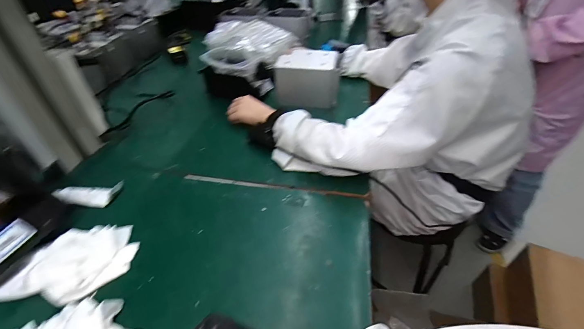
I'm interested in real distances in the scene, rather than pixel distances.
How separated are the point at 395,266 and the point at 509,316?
0.359 metres

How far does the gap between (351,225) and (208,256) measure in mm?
228

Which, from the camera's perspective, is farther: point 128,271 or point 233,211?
point 233,211

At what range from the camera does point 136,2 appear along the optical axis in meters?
1.161

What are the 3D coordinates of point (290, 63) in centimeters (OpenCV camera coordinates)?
(-0.3, -25.4, 71.7)

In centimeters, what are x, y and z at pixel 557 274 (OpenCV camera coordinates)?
(78.5, 32.5, 81.9)

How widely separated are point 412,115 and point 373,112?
0.065m

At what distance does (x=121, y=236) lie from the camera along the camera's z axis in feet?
1.484

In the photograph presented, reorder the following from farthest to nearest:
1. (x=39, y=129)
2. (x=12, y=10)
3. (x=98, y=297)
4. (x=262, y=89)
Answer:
(x=262, y=89)
(x=39, y=129)
(x=12, y=10)
(x=98, y=297)

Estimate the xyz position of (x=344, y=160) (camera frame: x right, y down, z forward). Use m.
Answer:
(0.091, -0.007, 0.484)

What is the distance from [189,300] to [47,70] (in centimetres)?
46.4

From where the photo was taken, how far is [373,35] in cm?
130.8

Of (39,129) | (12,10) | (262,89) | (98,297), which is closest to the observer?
(98,297)

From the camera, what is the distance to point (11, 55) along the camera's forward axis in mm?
449

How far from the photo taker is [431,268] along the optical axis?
1.110m

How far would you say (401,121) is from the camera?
1.578 feet

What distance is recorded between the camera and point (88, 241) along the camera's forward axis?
0.429 metres

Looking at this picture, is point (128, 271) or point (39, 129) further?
point (39, 129)

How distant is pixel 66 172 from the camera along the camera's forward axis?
56.9cm

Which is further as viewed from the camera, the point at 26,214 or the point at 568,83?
the point at 568,83

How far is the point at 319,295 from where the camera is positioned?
386mm

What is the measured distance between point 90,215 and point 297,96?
506mm

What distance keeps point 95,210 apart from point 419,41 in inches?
27.14
